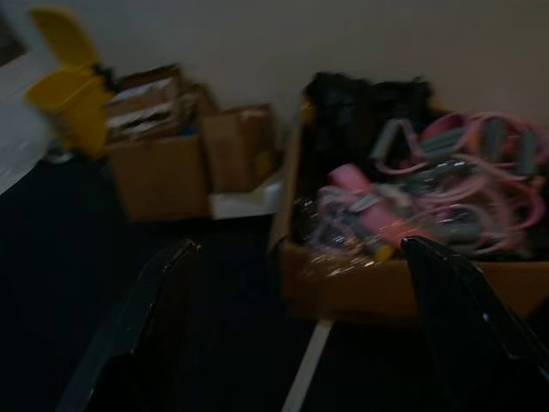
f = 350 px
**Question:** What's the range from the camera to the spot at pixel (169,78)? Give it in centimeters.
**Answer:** 93.4 cm.

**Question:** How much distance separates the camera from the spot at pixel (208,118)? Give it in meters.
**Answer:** 0.883 m.

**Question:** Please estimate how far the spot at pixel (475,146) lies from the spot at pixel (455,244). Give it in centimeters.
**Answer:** 18.8 cm.

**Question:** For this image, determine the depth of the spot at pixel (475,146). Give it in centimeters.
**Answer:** 63.8 cm.

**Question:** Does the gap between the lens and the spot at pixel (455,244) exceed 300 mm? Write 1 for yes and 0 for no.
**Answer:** 1

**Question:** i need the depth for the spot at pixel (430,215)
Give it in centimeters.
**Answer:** 63.3 cm.

